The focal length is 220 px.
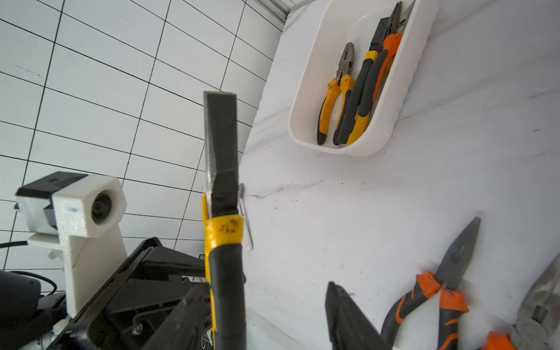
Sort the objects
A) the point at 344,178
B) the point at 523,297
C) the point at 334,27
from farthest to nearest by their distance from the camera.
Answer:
the point at 334,27 → the point at 344,178 → the point at 523,297

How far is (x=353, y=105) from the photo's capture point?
12.09 inches

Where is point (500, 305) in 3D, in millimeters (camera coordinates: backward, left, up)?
(-210, -192, -107)

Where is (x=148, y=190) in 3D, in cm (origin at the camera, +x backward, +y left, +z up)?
(-56.5, 34.9, -3.7)

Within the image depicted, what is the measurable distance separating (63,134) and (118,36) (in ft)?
0.752

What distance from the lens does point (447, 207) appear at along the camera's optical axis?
0.252m

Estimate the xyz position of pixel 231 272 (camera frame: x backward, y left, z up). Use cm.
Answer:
(-9.4, 2.1, -3.9)

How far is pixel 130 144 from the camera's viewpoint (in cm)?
51.5

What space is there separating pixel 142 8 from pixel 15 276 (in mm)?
544

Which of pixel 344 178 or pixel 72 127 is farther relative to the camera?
pixel 72 127

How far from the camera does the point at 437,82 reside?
0.284 m

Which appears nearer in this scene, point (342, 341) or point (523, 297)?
point (342, 341)

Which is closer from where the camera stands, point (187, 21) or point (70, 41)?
point (70, 41)

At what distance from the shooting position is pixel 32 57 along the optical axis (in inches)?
15.28

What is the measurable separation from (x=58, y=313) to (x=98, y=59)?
1.620ft

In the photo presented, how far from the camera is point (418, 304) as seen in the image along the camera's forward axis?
244 millimetres

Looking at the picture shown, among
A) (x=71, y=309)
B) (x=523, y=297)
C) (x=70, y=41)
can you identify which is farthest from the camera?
(x=70, y=41)

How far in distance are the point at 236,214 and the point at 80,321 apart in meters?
0.118

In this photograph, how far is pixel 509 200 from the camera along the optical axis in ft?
0.718

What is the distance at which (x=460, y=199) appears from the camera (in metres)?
0.245

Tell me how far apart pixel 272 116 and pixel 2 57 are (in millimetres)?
525

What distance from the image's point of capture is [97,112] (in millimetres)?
465

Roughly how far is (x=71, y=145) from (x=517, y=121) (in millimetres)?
716
